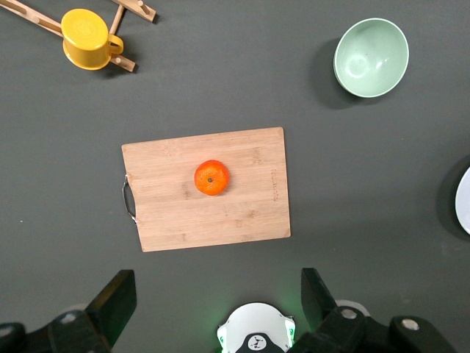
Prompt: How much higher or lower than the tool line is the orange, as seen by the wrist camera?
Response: Shift 3.9 cm up to line up.

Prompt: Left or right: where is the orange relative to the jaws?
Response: Looks like left.

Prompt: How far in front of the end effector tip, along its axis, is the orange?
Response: Close to 37.8 cm.

